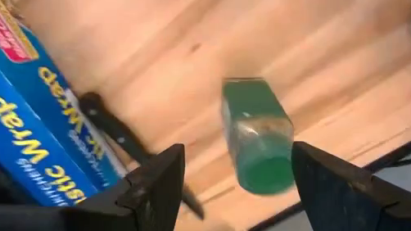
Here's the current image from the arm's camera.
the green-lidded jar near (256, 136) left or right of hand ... right
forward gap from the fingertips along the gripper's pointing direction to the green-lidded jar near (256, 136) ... 6.6 centimetres
